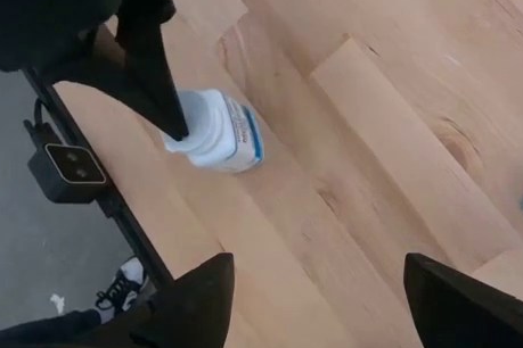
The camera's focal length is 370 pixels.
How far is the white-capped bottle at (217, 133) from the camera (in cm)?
26.0
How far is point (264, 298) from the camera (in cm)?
30.3
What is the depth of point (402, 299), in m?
0.271
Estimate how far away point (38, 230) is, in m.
1.455
